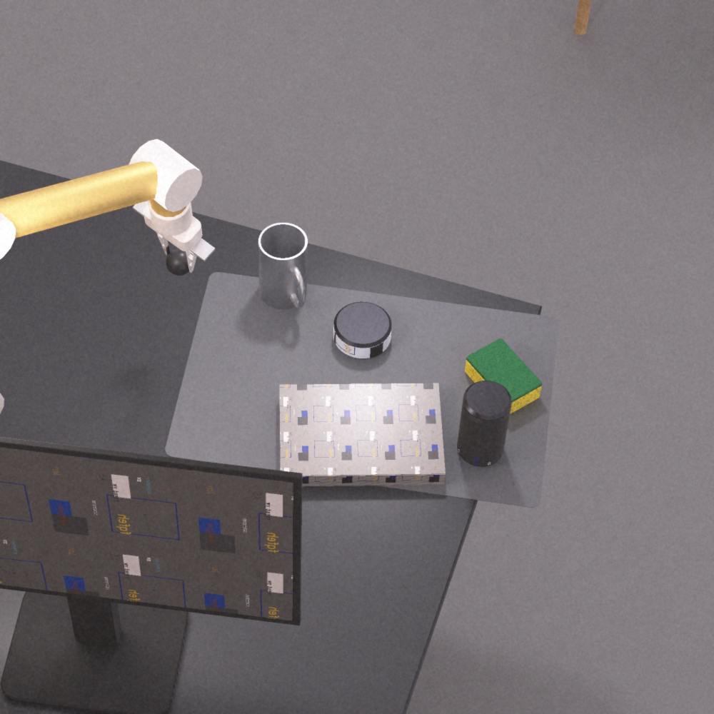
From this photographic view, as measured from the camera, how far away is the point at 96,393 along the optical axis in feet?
8.463

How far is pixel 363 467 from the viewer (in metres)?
2.485

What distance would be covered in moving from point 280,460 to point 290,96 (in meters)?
1.577

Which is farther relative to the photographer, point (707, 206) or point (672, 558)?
point (707, 206)

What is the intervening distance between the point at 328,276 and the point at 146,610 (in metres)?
0.626

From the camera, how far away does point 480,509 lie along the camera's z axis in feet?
10.752

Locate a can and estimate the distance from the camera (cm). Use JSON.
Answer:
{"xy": [362, 330], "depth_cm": 261.7}

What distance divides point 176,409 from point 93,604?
404mm

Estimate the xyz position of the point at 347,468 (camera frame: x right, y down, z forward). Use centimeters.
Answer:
(-1.3, 15.3, 248.3)

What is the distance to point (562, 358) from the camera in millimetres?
3490

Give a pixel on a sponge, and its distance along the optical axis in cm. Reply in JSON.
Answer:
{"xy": [504, 372], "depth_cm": 257.9}

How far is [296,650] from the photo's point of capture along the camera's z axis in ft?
7.687

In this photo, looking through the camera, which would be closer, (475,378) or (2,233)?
(2,233)

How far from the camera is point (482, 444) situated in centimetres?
247.4

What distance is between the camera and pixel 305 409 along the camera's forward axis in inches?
100.01

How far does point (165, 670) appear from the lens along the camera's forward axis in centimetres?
230.8

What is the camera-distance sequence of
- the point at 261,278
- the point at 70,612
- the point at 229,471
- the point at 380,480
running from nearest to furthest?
the point at 229,471 < the point at 70,612 < the point at 380,480 < the point at 261,278

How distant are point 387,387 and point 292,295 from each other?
21.1 centimetres

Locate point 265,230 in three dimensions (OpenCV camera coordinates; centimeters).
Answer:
(-13.3, -18.4, 262.2)
